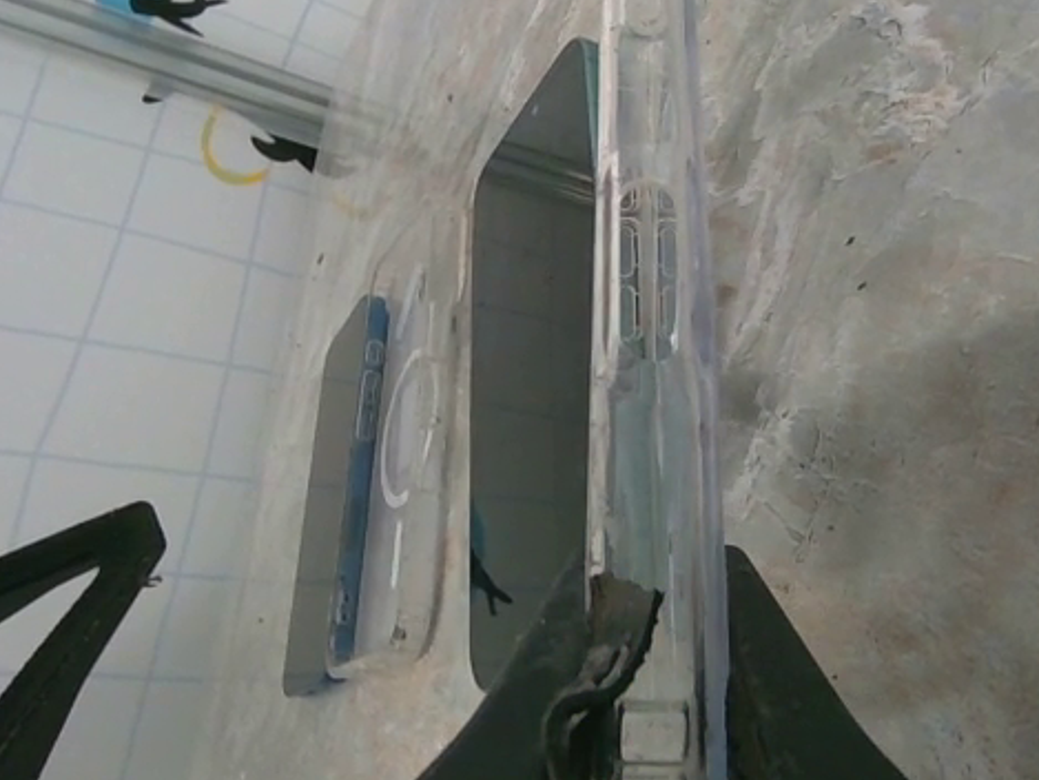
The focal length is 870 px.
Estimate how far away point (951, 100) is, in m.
0.120
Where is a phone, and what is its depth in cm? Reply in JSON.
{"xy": [351, 391], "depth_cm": 33.9}
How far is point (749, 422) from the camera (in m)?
0.140
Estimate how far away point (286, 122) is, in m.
0.745
